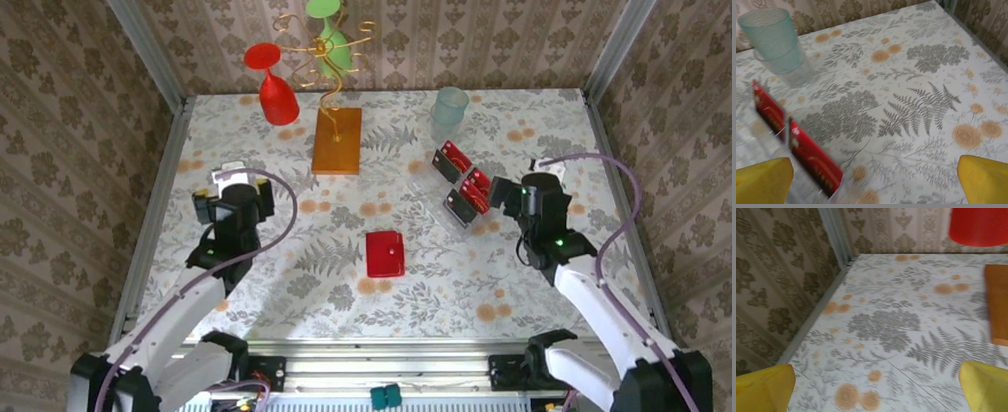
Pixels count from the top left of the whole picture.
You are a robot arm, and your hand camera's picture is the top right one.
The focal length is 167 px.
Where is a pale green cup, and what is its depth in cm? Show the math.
Pixel: (774, 40)
Opposite edges: (755, 48), (795, 31)
Size in the image = √((795 - 755)² + (48 - 31)²) = 43 px
Real size ≈ 7.1 cm
Depth = focal length · real size / size in the image = 167 · 7.1 / 43 = 27.6 cm
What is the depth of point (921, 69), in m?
0.342
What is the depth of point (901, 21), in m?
0.443
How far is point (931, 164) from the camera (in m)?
0.242
